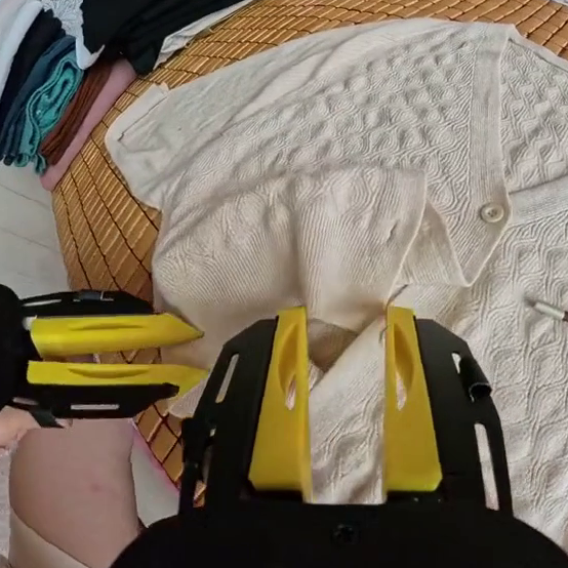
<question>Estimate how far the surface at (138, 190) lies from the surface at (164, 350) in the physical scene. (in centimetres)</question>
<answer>approximately 20.2 centimeters</answer>
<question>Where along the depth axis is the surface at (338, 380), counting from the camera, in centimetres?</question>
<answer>approximately 15.7 centimeters</answer>
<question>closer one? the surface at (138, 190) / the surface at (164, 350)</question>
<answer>the surface at (164, 350)</answer>
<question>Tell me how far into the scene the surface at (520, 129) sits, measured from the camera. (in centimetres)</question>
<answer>approximately 15.6 centimeters</answer>
